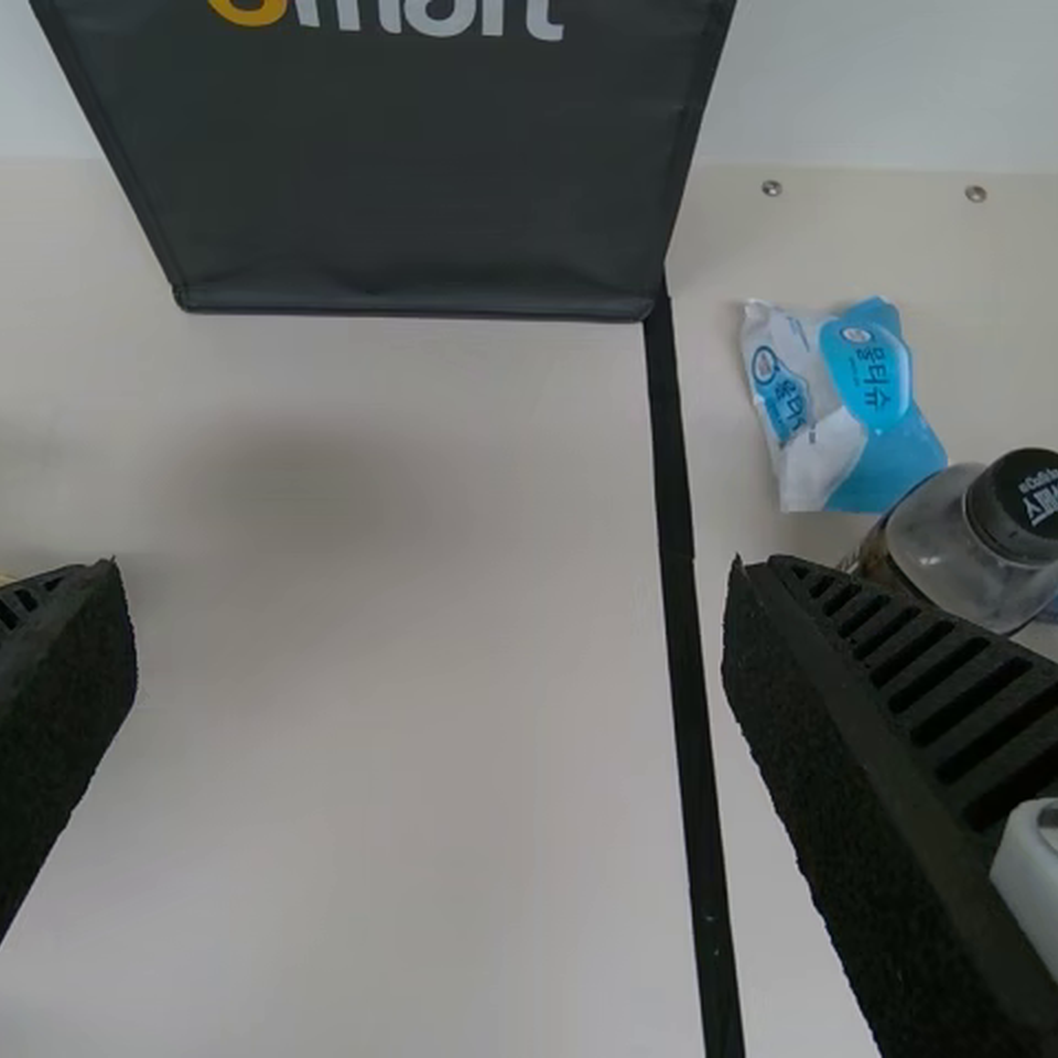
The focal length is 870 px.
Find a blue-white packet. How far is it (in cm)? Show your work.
Location: (840, 408)
Endpoints: (761, 422), (913, 379)
Apparent span = sqrt((913 - 761)**2 + (422 - 379)**2) = 158 px
Actual span ~ 8.1 cm
Distance from the camera = focal length * actual span / apparent span = 870 * 8.1 / 158 = 44.6 cm
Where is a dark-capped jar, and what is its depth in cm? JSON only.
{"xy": [986, 541], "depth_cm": 31.6}
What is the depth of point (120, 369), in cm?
51.9
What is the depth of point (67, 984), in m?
0.383
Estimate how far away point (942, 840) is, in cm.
6.8
